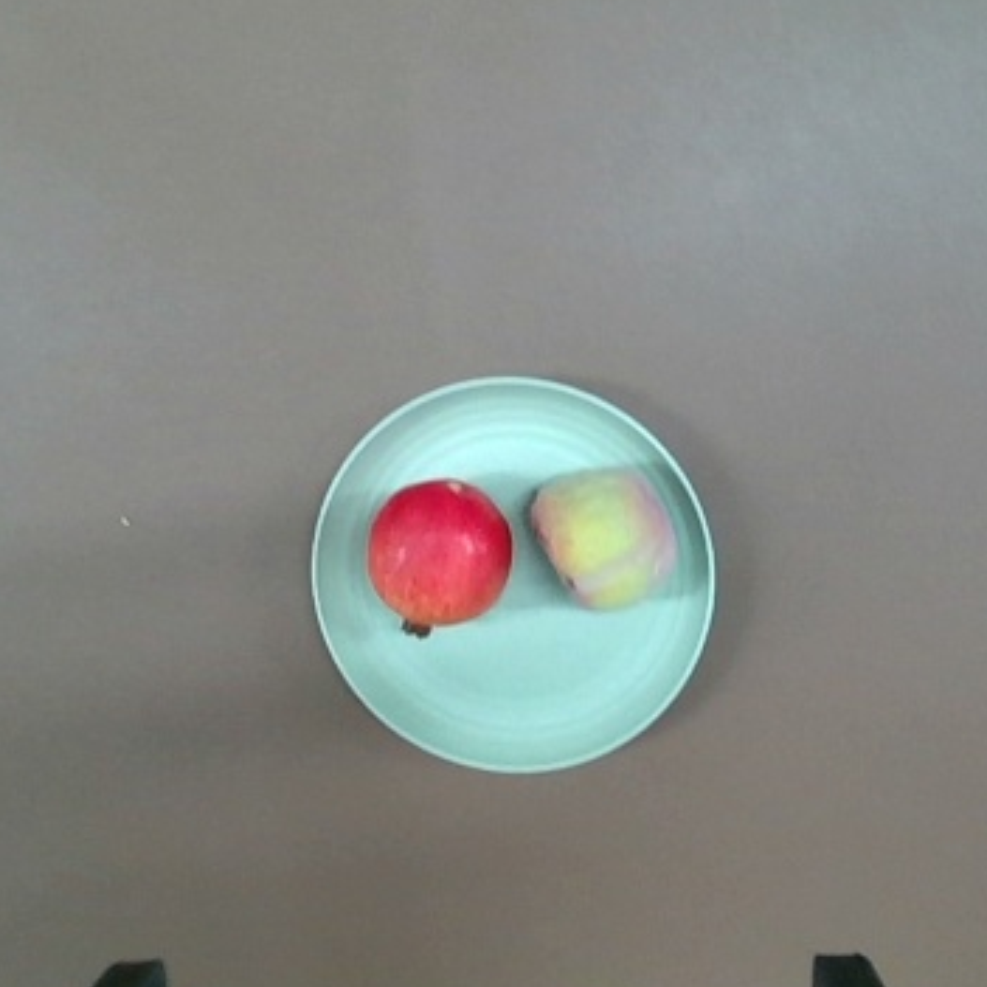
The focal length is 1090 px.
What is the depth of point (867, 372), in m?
0.586
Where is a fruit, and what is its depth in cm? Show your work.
Position in the image: (440, 538)
Opposite edges: (414, 484), (465, 621)
Apparent size = √((465 - 414)² + (621 - 484)²) = 146 px
Physical size ≈ 7.6 cm
Depth = focal length · physical size / apparent size = 1090 · 7.6 / 146 = 56.7 cm
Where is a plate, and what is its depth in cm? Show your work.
Position in the image: (546, 684)
Opposite edges: (313, 575), (712, 575)
Apparent size = 712 - 313 = 399 px
Physical size ≈ 22.3 cm
Depth = focal length · physical size / apparent size = 1090 · 22.3 / 399 = 60.9 cm
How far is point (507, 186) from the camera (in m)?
0.579
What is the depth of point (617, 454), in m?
0.600
